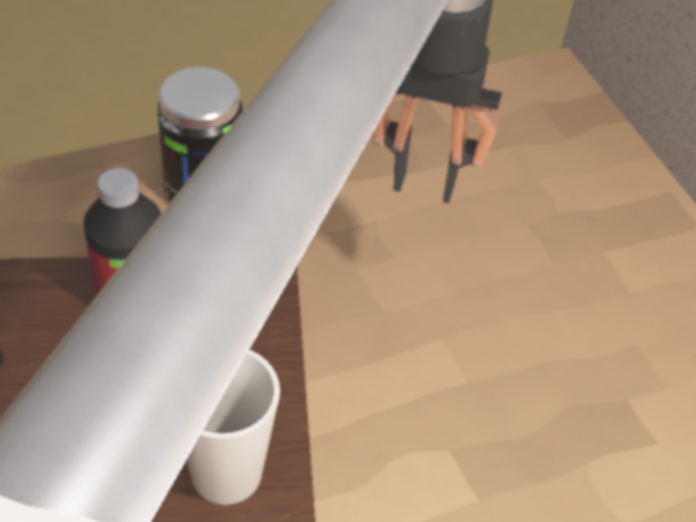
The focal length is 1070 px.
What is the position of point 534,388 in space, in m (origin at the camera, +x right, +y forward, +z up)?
(0.157, 0.906, -0.107)

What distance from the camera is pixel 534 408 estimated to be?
2.929ft

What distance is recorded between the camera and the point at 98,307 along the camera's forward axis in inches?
11.21

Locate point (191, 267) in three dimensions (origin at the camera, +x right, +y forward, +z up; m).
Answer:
(-0.043, 0.296, -0.002)

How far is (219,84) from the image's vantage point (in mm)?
943

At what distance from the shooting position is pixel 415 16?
18.09 inches

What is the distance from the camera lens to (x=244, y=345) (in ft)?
0.999

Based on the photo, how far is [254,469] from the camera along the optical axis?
78.4 cm

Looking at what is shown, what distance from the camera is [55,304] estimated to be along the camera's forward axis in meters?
0.927

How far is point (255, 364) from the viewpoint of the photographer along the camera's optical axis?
2.525 ft

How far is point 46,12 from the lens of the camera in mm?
2595

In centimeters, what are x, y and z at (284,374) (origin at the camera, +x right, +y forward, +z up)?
(-5.3, 89.6, -9.5)
